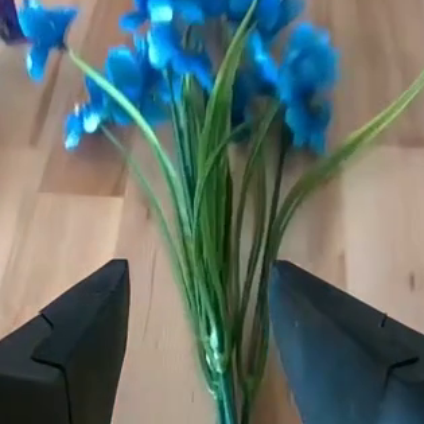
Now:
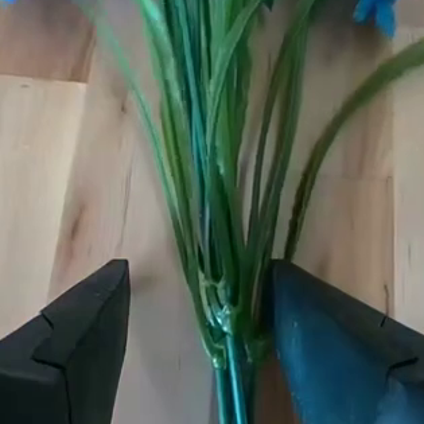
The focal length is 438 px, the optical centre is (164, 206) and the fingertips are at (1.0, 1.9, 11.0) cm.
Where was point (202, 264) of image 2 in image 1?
[202, 315]
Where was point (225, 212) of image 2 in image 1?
[215, 265]
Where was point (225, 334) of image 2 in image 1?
[223, 372]
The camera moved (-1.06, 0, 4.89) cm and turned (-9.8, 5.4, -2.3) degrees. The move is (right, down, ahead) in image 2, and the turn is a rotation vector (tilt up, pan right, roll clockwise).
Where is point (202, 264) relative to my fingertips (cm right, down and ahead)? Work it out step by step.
In image 1: (202, 315)
Lens distortion: small
Corrected for the turn = (202, 315) rotated by (9.8, -5.4, 2.3) degrees = (157, 238)
Disparity in x = 157 − 202 = -45 px
Pixels from centre = 157 − 164 = -7 px
Depth = (focal length × move right − pixels from centre × move ahead) ÷ disparity = (438 × (-1.06) − (-7) × 4.89) ÷ (-45) = (-464.28 − (-34.23)) ÷ (-45) = -430.05 ÷ (-45) = 9.6 cm
Right of the camera = (x − centre x) × depth ÷ focal length = (202 − 164) × 9.6 ÷ 438 = 0.8 cm
Down from the camera = (y − centre y) × depth ÷ focal length = (264 − 206) × 9.6 ÷ 438 = 1.3 cm
Offset = (right, down, depth) − fingertips = (0.8, 1.3, 9.6) − (1.0, 1.9, 11.0) = (-0.2, -0.6, -1.4) cm
Between the fingers? maybe
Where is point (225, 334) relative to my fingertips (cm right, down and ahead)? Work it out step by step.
In image 1: (223, 372)
Lens distortion: small
Corrected for the turn = (223, 372) rotated by (9.8, -5.4, 2.3) degrees = (175, 291)
Disparity in x = 175 − 225 = -50 px
Pixels from centre = 175 − 164 = 11 px
Depth = (focal length × move right − pixels from centre × move ahead) ÷ disparity = (438 × (-1.06) − 11 × 4.89) ÷ (-50) = (-464.28 − 53.79) ÷ (-50) = -518.07 ÷ (-50) = 10.4 cm
Right of the camera = (x − centre x) × depth ÷ focal length = (225 − 164) × 10.4 ÷ 438 = 1.4 cm
Down from the camera = (y − centre y) × depth ÷ focal length = (334 − 206) × 10.4 ÷ 438 = 3.0 cm
Offset = (right, down, depth) − fingertips = (1.4, 3.0, 10.4) − (1.0, 1.9, 11.0) = (0.4, 1.1, -0.6) cm
Between the fingers? yes
